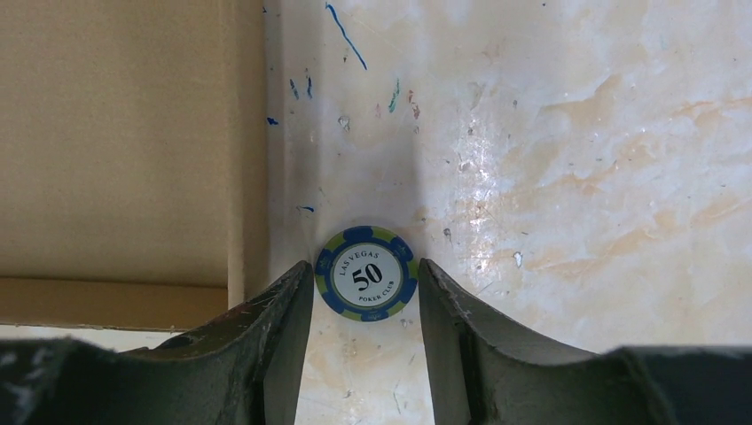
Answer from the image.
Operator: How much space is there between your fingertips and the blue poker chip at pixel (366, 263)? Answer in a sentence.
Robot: From the fingertips, the distance to the blue poker chip at pixel (366, 263) comes to 0.4 cm.
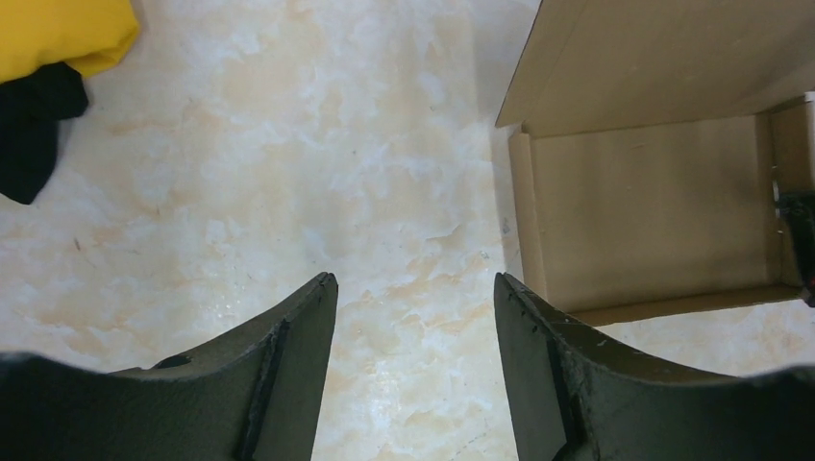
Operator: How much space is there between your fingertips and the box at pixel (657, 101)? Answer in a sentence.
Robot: From the fingertips, the distance to the box at pixel (657, 101) comes to 21.8 cm.
